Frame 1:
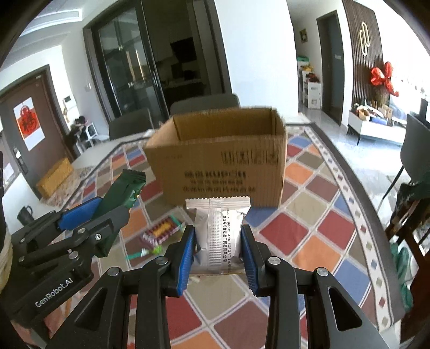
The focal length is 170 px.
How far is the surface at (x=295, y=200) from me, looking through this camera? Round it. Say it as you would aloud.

Thirty centimetres

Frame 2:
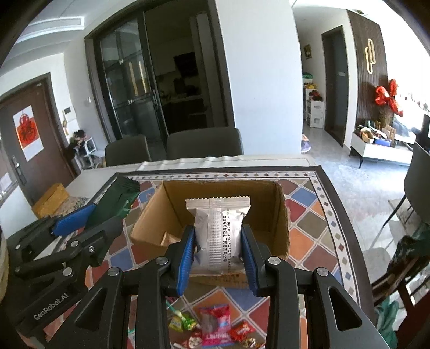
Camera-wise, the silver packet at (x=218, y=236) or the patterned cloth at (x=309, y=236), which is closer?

The silver packet

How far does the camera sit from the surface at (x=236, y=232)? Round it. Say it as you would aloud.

Eleven centimetres

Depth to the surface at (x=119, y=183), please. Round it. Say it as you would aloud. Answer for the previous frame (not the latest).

Fifteen centimetres

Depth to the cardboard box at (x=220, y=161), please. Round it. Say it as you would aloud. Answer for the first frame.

Twenty-four centimetres

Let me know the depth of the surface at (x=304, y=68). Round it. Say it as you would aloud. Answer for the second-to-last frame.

Two hundred sixty-one centimetres

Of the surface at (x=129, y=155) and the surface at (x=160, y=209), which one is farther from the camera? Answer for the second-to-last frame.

The surface at (x=129, y=155)

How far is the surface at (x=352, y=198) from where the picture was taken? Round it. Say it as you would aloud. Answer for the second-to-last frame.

Twenty-seven centimetres

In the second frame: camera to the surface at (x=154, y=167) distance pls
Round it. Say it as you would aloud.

Seventy-three centimetres

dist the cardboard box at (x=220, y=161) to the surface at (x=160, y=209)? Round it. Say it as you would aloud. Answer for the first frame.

Nineteen centimetres

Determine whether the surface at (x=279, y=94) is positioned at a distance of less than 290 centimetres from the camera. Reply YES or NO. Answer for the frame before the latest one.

YES

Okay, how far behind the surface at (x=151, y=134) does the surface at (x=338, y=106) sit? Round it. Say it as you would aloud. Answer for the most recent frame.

Forty-six centimetres

